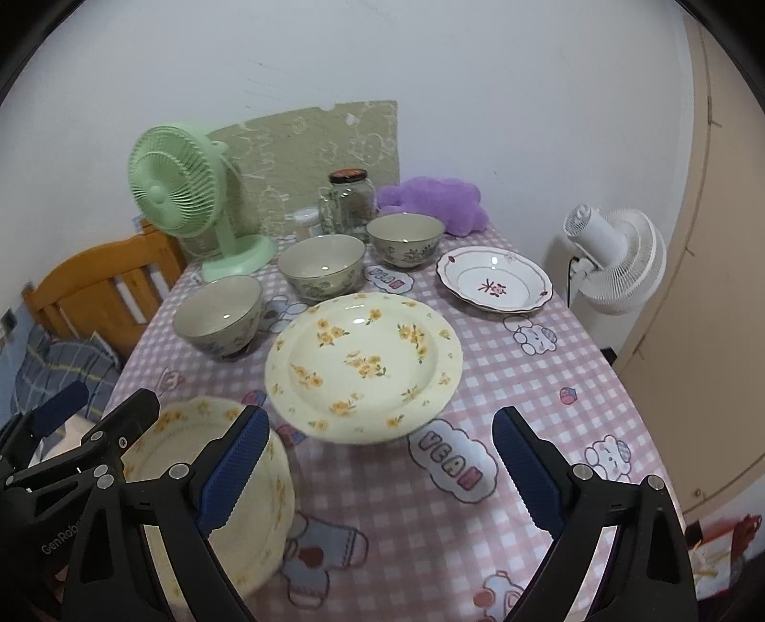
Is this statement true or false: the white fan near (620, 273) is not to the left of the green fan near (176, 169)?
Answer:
true
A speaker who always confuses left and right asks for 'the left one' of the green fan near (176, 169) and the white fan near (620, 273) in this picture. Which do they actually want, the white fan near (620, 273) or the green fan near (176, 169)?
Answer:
the white fan
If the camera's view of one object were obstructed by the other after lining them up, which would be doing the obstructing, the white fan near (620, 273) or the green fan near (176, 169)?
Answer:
the green fan
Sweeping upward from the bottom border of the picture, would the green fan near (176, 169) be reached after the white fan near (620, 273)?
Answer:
yes
